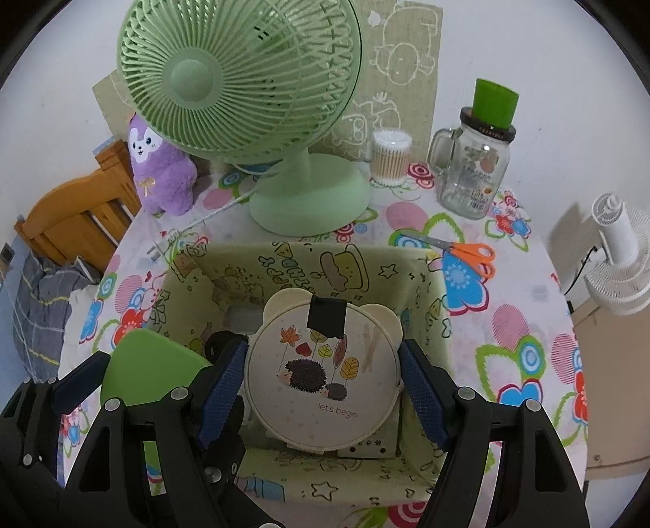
Q1. What is the distance between the camera and the pale green cartoon-print fabric box at <284, 264> in inches? Leave out the unit. If something is missing from the image, reply 'absent'.
A1. 7.0

Q2. Is a large green desk fan visible?
A2. yes

